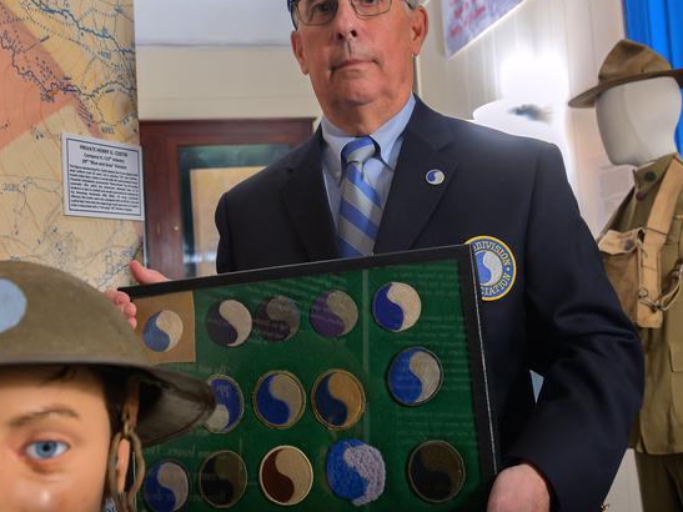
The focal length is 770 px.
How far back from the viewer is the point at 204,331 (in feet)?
3.75

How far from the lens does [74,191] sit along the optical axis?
1529mm

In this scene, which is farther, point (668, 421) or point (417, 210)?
point (668, 421)

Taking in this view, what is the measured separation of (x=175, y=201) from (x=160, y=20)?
1.41 metres

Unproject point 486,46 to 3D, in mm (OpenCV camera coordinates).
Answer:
(749, -1085, 4046)

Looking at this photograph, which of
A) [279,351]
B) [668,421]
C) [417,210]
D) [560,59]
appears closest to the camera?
[279,351]

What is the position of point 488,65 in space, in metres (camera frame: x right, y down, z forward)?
(0.76, -0.98, 4.02)

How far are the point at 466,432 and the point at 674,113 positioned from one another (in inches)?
71.6

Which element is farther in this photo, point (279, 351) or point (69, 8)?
point (69, 8)

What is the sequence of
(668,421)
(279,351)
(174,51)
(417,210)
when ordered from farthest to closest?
(174,51) > (668,421) > (417,210) > (279,351)

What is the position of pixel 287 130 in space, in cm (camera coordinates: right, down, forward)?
(-44, -102, 626)

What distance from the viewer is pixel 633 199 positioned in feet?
8.51

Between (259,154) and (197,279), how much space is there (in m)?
5.20

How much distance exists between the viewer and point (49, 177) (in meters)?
1.49

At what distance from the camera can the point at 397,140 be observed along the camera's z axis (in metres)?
1.44

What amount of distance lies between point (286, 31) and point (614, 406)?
5.41m

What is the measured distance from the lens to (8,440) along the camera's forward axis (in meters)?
0.76

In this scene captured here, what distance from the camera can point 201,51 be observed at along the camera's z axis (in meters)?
6.02

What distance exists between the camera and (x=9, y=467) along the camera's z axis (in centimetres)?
75

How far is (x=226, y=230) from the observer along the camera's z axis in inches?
63.9

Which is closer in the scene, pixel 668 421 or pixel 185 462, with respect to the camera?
pixel 185 462

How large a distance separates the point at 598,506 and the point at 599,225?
2.16 meters

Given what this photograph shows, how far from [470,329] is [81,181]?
89 centimetres
